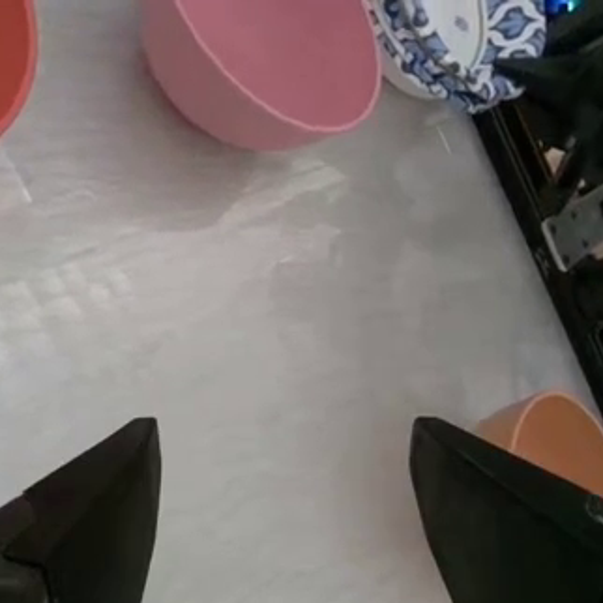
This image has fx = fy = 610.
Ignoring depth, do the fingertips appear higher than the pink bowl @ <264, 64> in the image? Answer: no
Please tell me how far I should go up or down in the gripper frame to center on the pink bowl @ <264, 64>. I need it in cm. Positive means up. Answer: +9.2
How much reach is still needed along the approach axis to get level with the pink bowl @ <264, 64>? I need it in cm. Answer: 34.5
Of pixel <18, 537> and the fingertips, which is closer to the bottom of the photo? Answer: pixel <18, 537>
